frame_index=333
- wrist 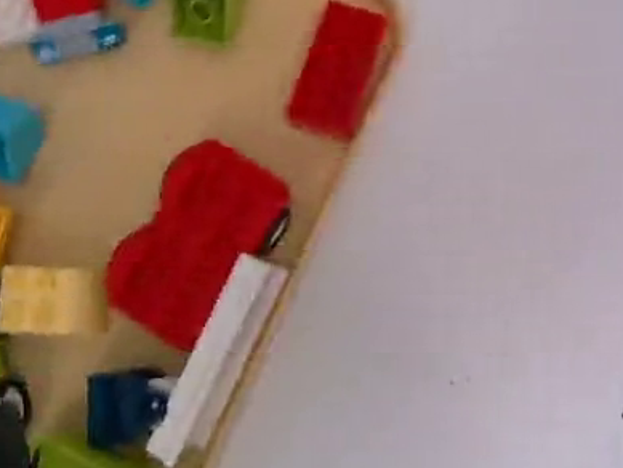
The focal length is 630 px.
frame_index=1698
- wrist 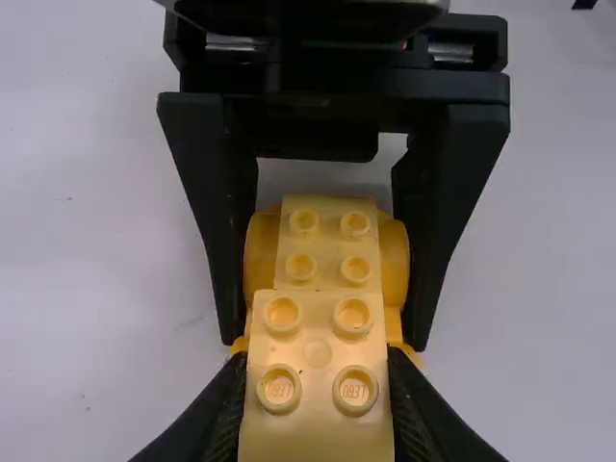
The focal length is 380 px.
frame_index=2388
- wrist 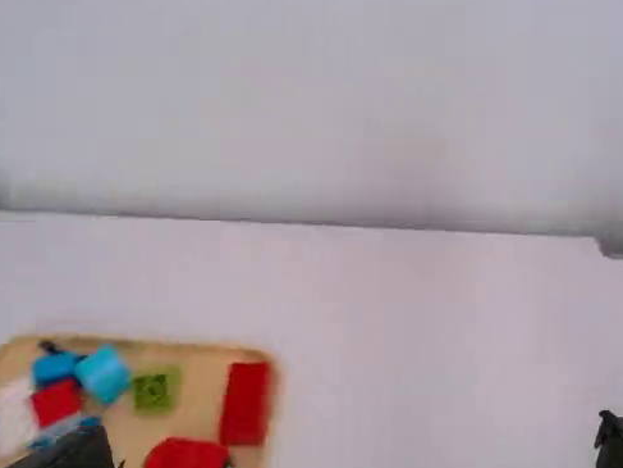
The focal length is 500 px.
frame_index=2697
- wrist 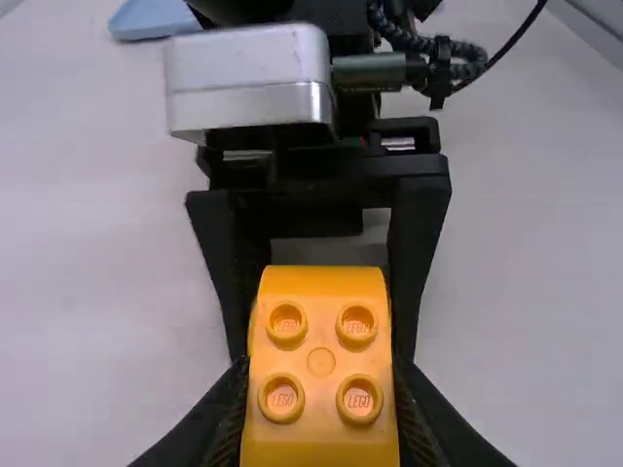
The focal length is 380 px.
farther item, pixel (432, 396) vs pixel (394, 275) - pixel (394, 275)
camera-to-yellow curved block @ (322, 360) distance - 8.4 cm
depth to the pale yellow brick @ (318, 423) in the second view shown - 7.7 cm
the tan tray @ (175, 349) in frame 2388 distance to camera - 46.2 cm
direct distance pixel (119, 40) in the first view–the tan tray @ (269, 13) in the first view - 8.2 cm
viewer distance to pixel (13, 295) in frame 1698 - 14.5 cm
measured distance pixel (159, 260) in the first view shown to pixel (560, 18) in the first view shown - 24.2 cm
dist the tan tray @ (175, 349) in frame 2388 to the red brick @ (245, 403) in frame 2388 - 10.0 cm
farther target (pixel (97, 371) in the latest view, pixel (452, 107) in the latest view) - pixel (452, 107) in the latest view
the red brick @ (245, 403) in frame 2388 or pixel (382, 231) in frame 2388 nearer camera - the red brick @ (245, 403) in frame 2388
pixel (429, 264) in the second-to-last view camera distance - 52.2 cm
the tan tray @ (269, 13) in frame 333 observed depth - 33.5 cm
